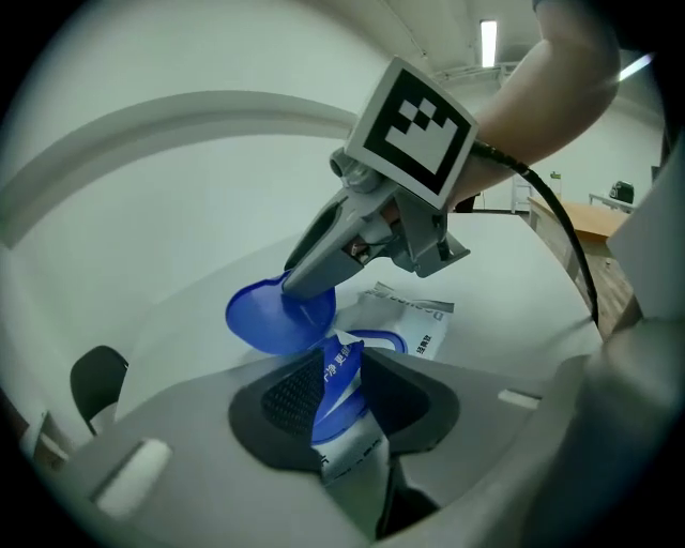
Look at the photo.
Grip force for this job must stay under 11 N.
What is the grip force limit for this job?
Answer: The grip force must stay under 11 N.
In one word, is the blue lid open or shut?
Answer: Open
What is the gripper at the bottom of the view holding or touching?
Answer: Its dark fingers are gripping part of the soft blue and white pack.
Estimate the camera's range to the spot at pixel column 239, row 224. No need to be exact.
Answer: Around 646 millimetres.
What's the depth to the pack at column 337, row 385? No need to be exact.
Answer: Around 103 millimetres.
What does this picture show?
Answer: Two grippers are working on a soft, printed pack with a blue lid on a white table.
Which of the spot at pixel column 340, row 163 and the spot at pixel column 213, row 160 is the camera farther from?
Answer: The spot at pixel column 213, row 160.
Depth reading at the spot at pixel column 317, row 186? No need to be exact.
Answer: Around 932 millimetres.
